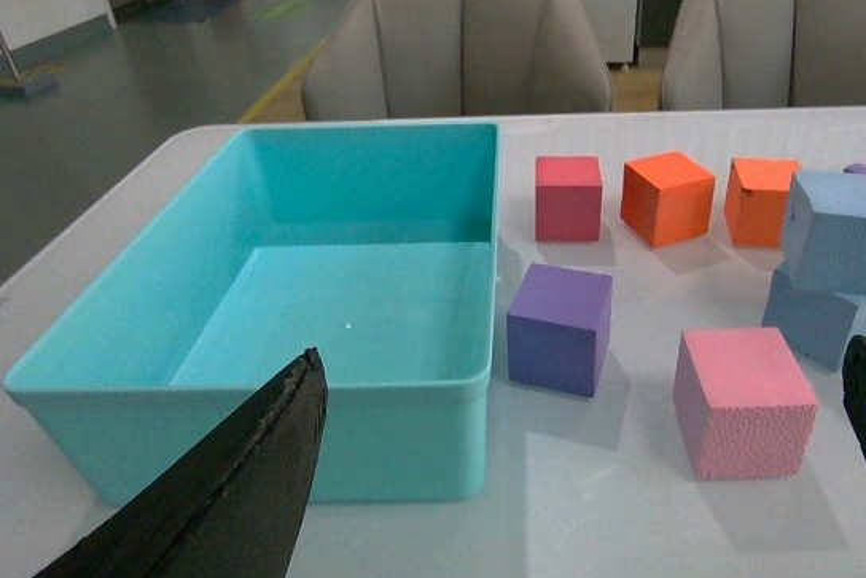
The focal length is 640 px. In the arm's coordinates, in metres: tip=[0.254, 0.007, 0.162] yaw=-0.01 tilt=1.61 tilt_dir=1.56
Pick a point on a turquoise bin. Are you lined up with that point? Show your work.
Turquoise bin: at (255, 368)
Spot straight below the gripper: below the image
Error right in the image ≈ -0.183 m
Error up in the image ≈ 0.267 m
Image right, in the arm's axes = (cos(yaw), sin(yaw)) = (cos(-0.01), sin(-0.01)) = (1.000, -0.010)
Image up, in the arm's axes = (-sin(yaw), cos(yaw)) = (0.010, 1.000)
Move = error right * image right + error up * image up = -0.183 * (1.000, -0.010) + 0.267 * (0.010, 1.000) = (-0.180, 0.269) m
Goal = tip + move = (0.254, 0.007) + (-0.180, 0.269) = (0.074, 0.276) m
Distance to move = sqrt((-0.180)^2 + 0.269^2) = 0.324 m
Lined up (within 0.02 m)? 0.324 >= 0.02, so no
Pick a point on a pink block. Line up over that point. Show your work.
Pink block: at (744, 402)
Spot straight below the gripper: below the image
Error right in the image ≈ 0.120 m
Error up in the image ≈ 0.168 m
Image right, in the arm's axes = (cos(yaw), sin(yaw)) = (cos(-0.01), sin(-0.01)) = (1.000, -0.010)
Image up, in the arm's axes = (-sin(yaw), cos(yaw)) = (0.010, 1.000)
Move = error right * image right + error up * image up = 0.120 * (1.000, -0.010) + 0.168 * (0.010, 1.000) = (0.122, 0.167) m
Goal = tip + move = (0.254, 0.007) + (0.122, 0.167) = (0.376, 0.174) m
Distance to move = sqrt(0.122^2 + 0.167^2) = 0.207 m
Lined up to begin with (within 0.02 m)? 0.207 >= 0.02, so no
